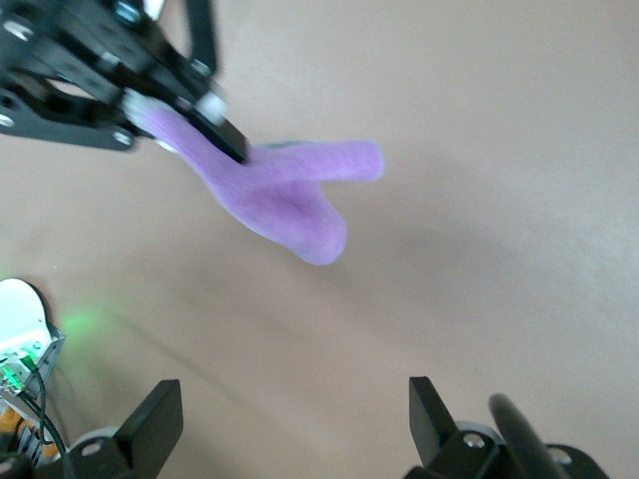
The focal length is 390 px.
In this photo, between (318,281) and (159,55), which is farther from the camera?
(318,281)

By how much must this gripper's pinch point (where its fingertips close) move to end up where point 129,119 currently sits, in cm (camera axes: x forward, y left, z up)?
(3.2, 8.8, 12.2)

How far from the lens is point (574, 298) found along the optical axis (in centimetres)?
48.8

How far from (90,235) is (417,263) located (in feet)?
1.918

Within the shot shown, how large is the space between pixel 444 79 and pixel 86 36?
453 mm

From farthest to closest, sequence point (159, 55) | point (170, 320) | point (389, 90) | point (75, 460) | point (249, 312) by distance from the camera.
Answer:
point (170, 320), point (249, 312), point (389, 90), point (159, 55), point (75, 460)

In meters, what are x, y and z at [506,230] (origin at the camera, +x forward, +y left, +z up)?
(0.504, -0.242, 0.015)

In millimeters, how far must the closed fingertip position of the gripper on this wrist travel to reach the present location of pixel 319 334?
431

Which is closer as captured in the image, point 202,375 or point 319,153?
point 319,153

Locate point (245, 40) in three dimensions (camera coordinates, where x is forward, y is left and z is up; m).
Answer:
(0.592, 0.119, 0.310)

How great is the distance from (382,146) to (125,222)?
1.525ft

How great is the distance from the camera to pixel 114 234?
0.688m

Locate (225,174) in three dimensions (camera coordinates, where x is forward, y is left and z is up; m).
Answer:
(0.205, 0.051, 0.036)

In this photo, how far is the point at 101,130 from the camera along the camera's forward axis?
19.8cm

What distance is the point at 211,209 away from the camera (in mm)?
627

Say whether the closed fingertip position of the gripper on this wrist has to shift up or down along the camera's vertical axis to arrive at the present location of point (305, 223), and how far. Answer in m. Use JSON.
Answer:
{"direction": "up", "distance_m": 0.070}

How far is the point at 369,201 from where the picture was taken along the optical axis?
1.810ft

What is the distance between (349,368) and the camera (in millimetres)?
578

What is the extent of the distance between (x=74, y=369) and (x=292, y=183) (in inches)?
29.62

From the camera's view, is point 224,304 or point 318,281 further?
point 224,304

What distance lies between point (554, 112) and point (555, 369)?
33.0 centimetres

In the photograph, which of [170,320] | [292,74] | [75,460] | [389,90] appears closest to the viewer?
[75,460]

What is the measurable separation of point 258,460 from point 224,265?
0.327 meters

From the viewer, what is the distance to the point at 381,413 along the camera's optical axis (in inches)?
22.41

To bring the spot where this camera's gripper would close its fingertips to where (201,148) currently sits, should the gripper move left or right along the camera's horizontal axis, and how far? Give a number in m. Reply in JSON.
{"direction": "left", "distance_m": 0.051}

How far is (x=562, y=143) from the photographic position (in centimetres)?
47.8

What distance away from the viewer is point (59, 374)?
2.470ft
